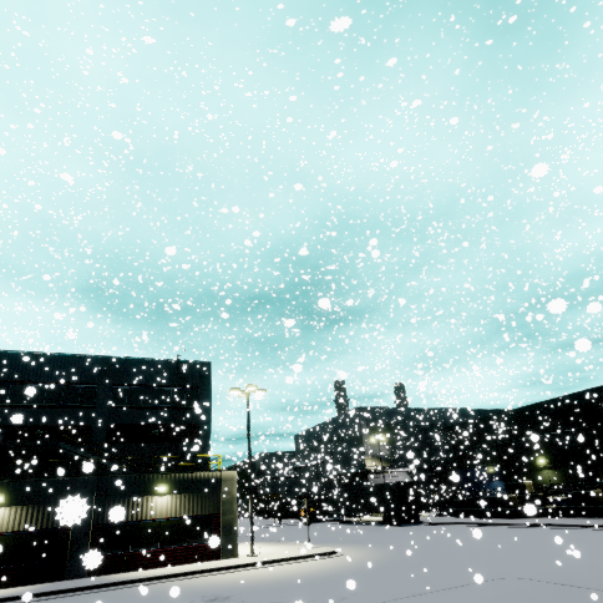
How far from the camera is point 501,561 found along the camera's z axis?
16.3m

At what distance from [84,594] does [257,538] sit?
64.1ft

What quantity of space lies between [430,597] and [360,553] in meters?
12.6

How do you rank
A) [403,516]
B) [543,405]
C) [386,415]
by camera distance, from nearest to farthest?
[403,516]
[543,405]
[386,415]

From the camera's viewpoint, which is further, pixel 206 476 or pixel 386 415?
pixel 386 415

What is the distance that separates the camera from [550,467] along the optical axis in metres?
33.5

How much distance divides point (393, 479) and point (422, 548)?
3590 centimetres

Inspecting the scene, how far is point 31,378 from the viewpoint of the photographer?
29.5 meters

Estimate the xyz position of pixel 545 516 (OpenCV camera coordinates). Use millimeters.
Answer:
(19288, 17237, 30477)

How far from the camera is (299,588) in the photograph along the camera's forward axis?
46.1ft

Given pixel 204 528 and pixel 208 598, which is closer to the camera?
pixel 208 598

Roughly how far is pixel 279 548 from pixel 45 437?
61.1ft

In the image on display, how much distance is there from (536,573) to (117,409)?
94.3ft

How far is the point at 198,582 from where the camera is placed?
55.2 ft

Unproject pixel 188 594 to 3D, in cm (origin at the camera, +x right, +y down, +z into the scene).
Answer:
(-440, 1151, 1447)

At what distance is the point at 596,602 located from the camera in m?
9.03

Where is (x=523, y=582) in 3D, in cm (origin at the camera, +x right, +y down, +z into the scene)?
(669, 853, 1138)

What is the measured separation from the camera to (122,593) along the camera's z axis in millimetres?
15672

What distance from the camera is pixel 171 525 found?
71.8 feet

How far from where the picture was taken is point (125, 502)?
21.4m

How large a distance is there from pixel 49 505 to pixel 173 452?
36.0ft

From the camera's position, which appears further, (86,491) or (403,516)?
(403,516)

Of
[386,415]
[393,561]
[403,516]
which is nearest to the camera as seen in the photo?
[393,561]
